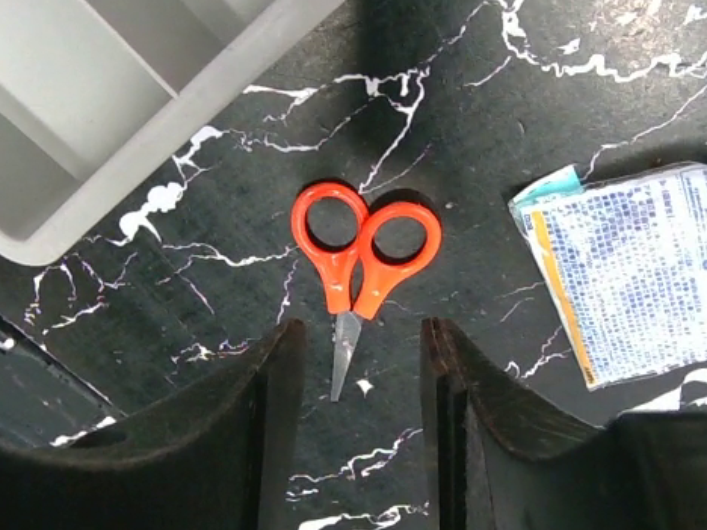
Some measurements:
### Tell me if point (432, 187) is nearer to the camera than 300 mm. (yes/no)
yes

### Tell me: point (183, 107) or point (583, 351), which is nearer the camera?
point (183, 107)

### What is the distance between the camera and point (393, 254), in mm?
187 mm

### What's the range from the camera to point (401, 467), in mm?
247 mm

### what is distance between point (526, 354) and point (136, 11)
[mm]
155 mm

